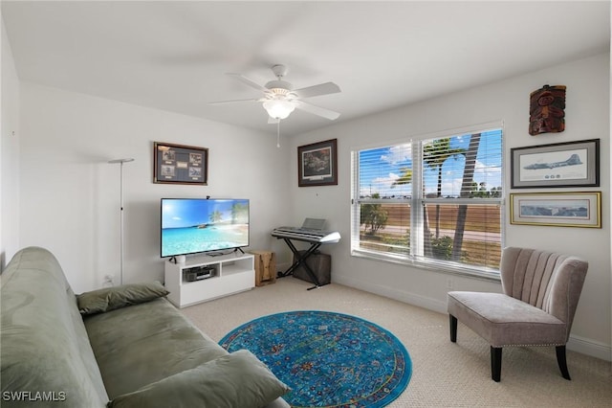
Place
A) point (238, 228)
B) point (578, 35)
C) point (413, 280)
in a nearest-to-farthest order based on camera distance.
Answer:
1. point (578, 35)
2. point (413, 280)
3. point (238, 228)

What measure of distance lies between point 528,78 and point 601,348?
7.85 ft

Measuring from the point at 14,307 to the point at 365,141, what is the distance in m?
3.78

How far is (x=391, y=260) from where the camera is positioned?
12.3ft

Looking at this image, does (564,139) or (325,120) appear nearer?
(564,139)

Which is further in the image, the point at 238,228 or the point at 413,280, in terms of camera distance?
the point at 238,228

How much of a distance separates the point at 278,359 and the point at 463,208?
2.48m

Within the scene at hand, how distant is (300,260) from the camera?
447 centimetres

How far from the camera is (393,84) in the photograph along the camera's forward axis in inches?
114

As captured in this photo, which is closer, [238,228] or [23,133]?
[23,133]

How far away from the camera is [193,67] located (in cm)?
253

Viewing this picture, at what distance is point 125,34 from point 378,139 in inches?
116

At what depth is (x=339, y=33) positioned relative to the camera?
6.57 feet

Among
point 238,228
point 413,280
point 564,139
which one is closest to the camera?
point 564,139

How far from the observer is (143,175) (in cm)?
357

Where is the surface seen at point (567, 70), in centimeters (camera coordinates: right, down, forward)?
(226, -115, 244)

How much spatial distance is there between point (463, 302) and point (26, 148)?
4342mm

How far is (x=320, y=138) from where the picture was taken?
15.2ft

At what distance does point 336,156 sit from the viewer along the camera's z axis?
439 cm

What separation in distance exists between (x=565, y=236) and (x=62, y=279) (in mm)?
3840

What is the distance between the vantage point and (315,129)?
4688 millimetres

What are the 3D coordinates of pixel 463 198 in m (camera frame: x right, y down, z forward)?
(1.75, -0.06, 3.14)

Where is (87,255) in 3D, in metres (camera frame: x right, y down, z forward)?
(-2.46, 0.57, 3.18)
